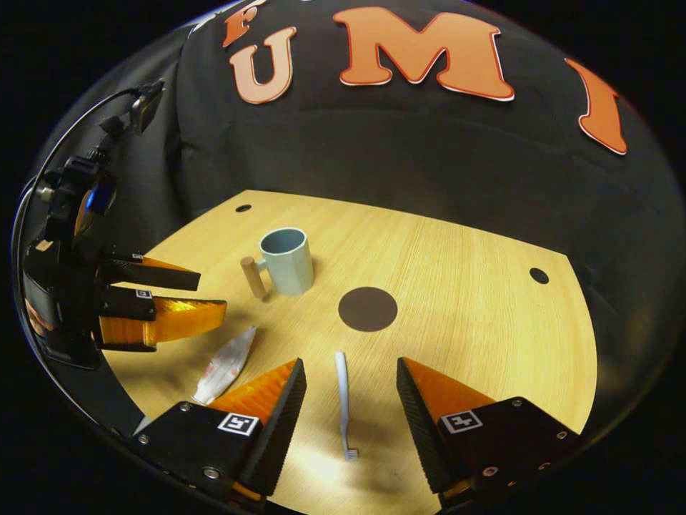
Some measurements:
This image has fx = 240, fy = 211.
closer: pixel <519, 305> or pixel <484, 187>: pixel <519, 305>
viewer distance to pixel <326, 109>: 48 cm
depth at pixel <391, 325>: 30 cm
